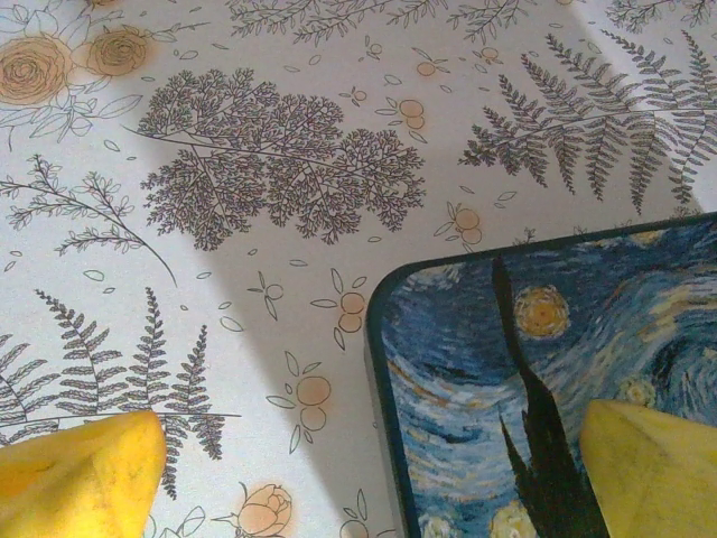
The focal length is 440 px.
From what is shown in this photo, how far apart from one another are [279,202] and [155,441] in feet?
0.380

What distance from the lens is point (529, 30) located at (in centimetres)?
22.1

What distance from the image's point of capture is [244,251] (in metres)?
0.181

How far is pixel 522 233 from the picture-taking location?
18.8cm

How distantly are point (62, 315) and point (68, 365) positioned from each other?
2.0cm

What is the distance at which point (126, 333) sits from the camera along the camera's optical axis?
0.169m

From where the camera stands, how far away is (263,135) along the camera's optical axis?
0.197 m

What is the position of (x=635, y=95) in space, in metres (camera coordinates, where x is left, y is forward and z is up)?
(-0.134, 0.212, 0.085)

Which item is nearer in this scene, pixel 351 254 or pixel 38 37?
pixel 351 254

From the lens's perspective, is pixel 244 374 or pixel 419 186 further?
pixel 419 186

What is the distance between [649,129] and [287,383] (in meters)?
0.203

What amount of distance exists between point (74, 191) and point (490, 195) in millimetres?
180

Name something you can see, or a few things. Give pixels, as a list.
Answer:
- tin (560, 370)

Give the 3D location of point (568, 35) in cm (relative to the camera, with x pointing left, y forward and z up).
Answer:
(-10.5, 22.1, 12.0)

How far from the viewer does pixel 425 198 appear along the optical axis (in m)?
0.191

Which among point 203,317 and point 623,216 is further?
point 623,216

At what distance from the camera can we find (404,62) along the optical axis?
0.212 metres

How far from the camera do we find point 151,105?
0.199 metres
